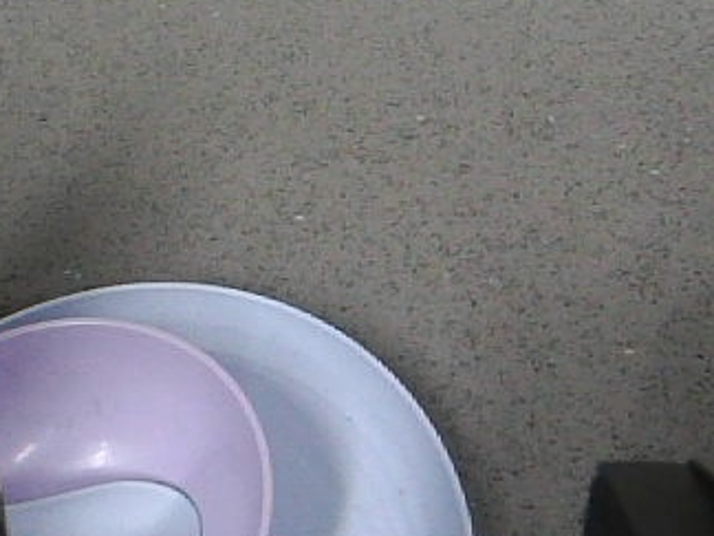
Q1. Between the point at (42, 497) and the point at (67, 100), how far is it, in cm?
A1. About 22.4 cm

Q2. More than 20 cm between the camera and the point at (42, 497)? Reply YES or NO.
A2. YES

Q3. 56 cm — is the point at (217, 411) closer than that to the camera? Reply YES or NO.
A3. YES

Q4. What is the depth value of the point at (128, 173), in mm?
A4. About 491 mm

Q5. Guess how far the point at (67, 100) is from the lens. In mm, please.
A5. About 524 mm

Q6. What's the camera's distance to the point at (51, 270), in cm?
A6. About 45.5 cm

